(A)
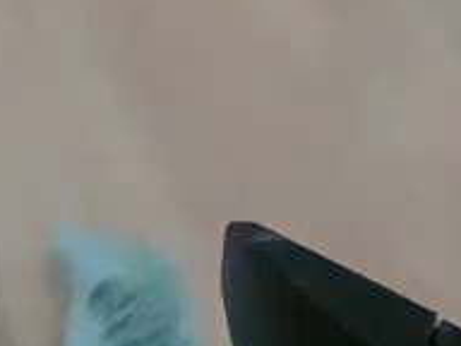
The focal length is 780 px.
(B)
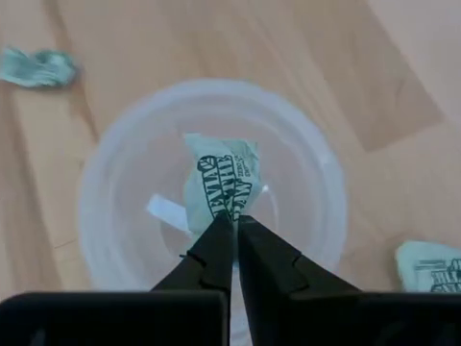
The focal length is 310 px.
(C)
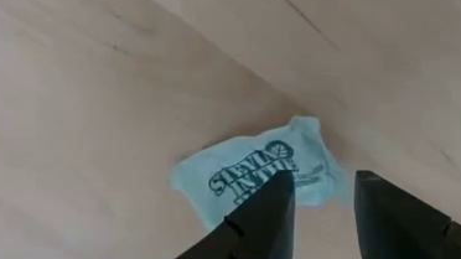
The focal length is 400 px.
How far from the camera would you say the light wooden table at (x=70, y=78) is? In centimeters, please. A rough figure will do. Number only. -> 12
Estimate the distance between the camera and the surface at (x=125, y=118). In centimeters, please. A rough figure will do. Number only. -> 13
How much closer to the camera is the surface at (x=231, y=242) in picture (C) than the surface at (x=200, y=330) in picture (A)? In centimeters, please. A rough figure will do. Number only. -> 11
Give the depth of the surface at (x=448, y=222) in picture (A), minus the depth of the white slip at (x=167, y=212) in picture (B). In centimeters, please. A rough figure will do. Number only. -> 3
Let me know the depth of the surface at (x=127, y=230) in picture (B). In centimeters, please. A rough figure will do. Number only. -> 17
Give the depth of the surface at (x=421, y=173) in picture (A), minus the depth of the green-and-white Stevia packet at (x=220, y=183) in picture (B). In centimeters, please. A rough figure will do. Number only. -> 9
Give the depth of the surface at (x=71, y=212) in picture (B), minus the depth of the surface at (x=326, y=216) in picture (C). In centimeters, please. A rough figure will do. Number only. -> 4
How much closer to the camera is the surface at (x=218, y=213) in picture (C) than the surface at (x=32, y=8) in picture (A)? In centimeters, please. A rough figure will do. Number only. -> 5
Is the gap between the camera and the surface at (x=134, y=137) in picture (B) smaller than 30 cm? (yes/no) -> yes
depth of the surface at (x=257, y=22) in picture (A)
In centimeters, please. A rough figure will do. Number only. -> 21
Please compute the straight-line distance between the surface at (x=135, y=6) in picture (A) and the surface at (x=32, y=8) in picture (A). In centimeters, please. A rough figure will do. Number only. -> 3
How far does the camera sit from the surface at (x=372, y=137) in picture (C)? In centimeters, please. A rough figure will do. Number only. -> 12
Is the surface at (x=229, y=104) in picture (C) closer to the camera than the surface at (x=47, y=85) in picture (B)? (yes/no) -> yes
